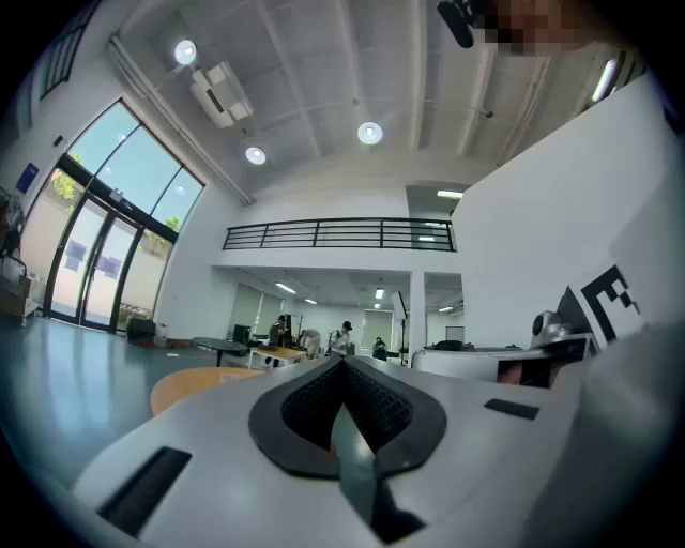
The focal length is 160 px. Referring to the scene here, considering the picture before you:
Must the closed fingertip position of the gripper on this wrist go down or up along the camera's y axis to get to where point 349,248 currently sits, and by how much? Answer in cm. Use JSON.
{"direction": "up", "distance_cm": 68.2}

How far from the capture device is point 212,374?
84.6cm

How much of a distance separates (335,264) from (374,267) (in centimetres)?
72.2

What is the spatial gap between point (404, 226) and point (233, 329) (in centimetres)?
578.1

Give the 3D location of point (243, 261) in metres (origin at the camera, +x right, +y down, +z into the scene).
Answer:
(-2.343, -0.476, 3.585)

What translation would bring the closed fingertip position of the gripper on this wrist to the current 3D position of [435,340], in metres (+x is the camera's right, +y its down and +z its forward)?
(3.693, 2.281, 5.514)

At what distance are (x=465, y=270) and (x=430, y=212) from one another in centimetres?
292.8

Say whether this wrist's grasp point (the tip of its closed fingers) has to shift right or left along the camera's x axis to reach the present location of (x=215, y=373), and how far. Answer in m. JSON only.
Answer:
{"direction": "left", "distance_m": 0.877}

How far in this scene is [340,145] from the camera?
377.2 centimetres

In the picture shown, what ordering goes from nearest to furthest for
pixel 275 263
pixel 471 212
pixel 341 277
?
1. pixel 471 212
2. pixel 275 263
3. pixel 341 277

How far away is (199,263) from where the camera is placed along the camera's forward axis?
3499mm

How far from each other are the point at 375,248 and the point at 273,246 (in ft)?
7.846

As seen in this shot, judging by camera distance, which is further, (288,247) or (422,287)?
(288,247)

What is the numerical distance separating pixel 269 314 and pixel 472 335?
6.738 metres

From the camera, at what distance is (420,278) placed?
8.831 feet

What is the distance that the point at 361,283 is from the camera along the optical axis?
4.333m

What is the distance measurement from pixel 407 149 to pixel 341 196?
2426 millimetres

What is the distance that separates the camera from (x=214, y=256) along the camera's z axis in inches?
153.79

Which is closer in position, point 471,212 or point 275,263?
point 471,212

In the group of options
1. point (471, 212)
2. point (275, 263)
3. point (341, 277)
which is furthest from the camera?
point (341, 277)

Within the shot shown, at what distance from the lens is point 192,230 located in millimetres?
3183

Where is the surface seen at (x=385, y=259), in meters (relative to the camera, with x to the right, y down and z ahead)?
(0.836, -0.399, 2.907)

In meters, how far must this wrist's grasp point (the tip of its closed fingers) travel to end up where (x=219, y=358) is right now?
2.511

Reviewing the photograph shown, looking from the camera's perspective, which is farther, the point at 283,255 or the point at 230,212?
the point at 230,212

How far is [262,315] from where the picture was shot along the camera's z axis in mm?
6104

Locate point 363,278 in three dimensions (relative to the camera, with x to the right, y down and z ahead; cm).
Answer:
(57.7, -6.0, 403.1)

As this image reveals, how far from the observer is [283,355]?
303.7 cm
